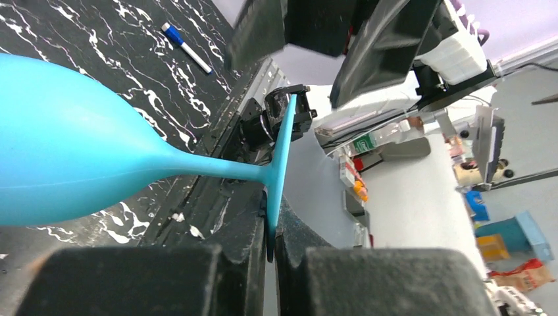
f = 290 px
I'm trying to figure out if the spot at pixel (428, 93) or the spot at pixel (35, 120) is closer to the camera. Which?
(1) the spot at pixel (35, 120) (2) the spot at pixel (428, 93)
(1) the spot at pixel (35, 120)

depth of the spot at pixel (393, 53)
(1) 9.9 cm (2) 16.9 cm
(2) 16.9 cm

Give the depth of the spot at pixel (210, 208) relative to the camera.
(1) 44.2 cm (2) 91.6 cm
(1) 44.2 cm

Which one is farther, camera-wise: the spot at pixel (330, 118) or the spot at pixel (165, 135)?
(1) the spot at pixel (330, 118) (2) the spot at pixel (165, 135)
(1) the spot at pixel (330, 118)

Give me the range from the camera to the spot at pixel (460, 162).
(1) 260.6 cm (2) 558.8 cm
(1) 260.6 cm

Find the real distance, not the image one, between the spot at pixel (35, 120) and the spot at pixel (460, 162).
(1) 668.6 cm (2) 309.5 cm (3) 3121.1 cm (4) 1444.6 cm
(2) 309.5 cm

